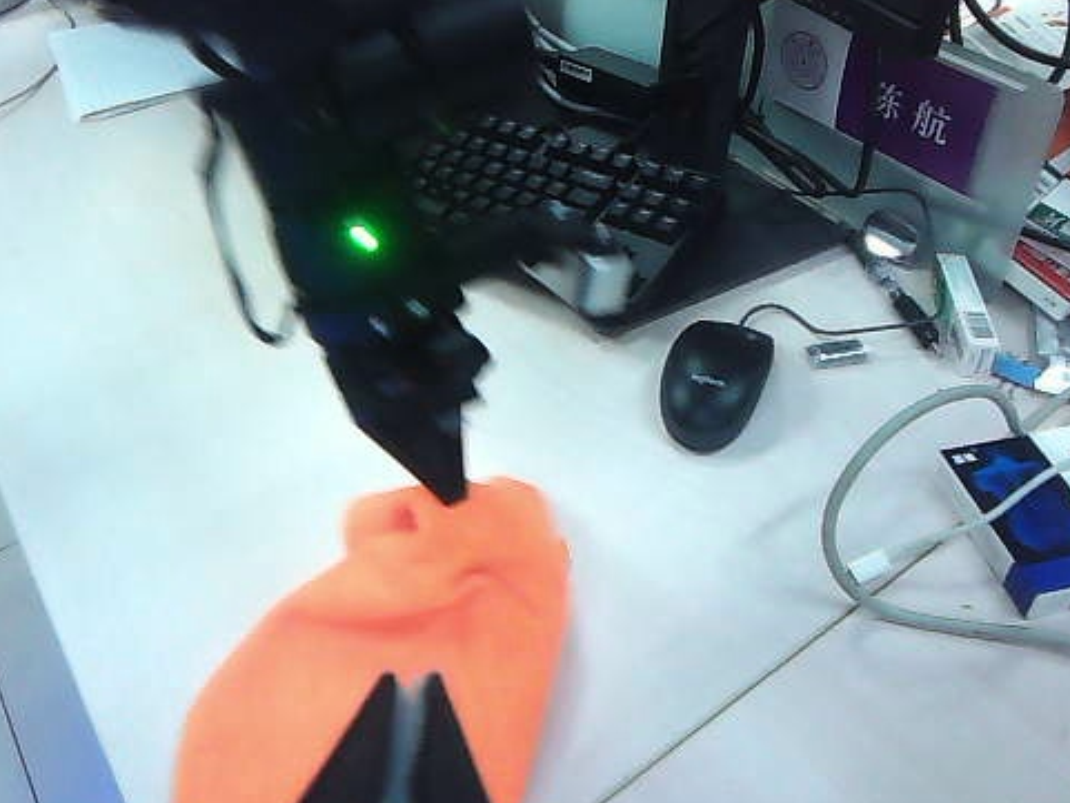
Say how far the orange rag at pixel [441, 590] is from the keyboard at pixel [497, 167].
1) 13.8 inches
2) 29.1 inches
1) 13.8 inches
Say how far the black mouse at pixel [719, 361] is from the green light at pixel [363, 239].
1) 4.2 inches
2) 12.3 inches
3) 7.2 inches
2) 12.3 inches
Determine whether the orange rag or the black mouse is closer to the camera.
1) the black mouse
2) the orange rag
2) the orange rag
How wide is the black mouse, so I know how far to open the claw?
1) 2.3 inches
2) 1.2 inches
1) 2.3 inches
